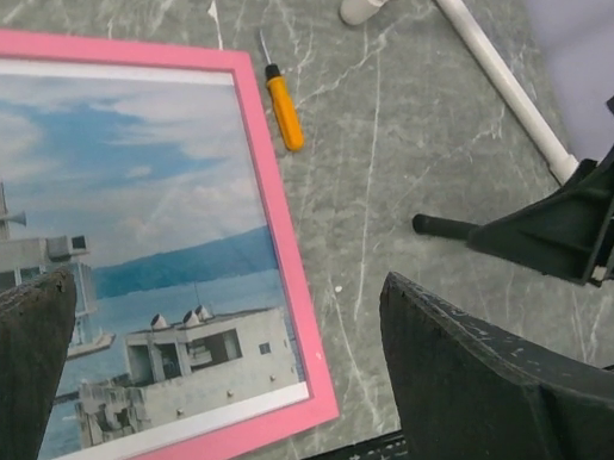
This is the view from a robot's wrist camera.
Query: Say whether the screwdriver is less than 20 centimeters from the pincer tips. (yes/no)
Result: No.
